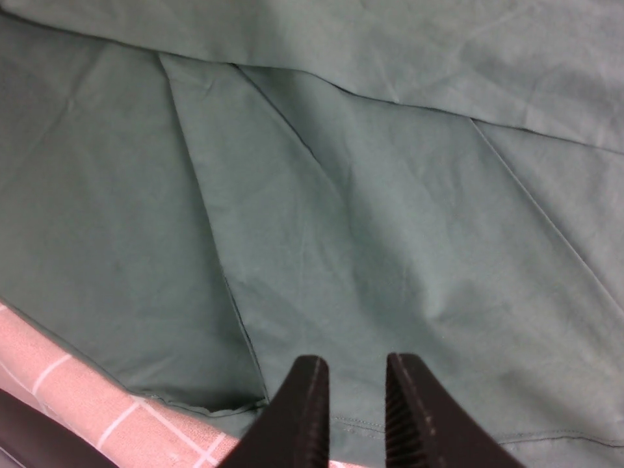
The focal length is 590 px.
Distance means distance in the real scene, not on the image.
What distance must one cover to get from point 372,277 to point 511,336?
8.5 centimetres

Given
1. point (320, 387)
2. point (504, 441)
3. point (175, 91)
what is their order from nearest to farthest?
point (320, 387) < point (504, 441) < point (175, 91)

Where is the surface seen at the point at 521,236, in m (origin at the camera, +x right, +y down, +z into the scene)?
(0.122, 0.002, 0.340)

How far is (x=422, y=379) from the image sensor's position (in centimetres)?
10.0

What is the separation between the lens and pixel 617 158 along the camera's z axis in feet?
1.13

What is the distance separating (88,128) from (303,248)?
158 millimetres

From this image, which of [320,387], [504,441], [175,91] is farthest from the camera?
[175,91]

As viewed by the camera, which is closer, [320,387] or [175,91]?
[320,387]

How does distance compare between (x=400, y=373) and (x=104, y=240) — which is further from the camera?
(x=104, y=240)

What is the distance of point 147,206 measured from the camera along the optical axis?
366 millimetres

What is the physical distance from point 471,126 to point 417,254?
86 millimetres

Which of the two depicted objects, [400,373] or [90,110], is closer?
[400,373]

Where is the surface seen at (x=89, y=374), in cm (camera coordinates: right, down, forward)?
(-13.2, 8.3, 35.5)

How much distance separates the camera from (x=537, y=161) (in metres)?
0.35

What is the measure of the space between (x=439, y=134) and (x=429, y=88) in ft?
0.10

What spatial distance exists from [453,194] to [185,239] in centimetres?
16.3

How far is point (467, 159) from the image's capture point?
351 millimetres

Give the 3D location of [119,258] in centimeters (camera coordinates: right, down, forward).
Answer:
(-11.6, 1.5, 36.1)

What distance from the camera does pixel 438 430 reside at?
0.08 metres

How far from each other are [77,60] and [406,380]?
0.36m

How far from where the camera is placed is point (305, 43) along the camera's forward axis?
0.37 metres

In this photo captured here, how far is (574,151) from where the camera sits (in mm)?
348

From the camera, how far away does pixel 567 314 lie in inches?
12.95
